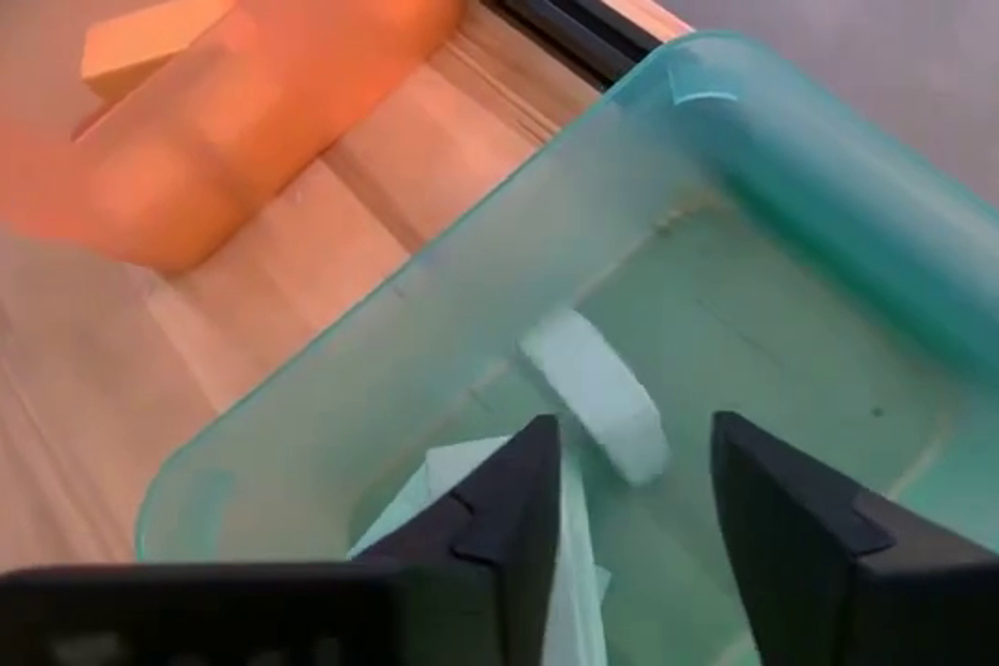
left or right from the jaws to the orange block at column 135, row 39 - Left.
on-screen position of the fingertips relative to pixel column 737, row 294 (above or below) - Below.
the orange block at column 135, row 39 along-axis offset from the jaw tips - 166 millimetres.
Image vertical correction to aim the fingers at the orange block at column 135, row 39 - Up.
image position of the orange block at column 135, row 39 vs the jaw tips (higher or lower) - Higher.
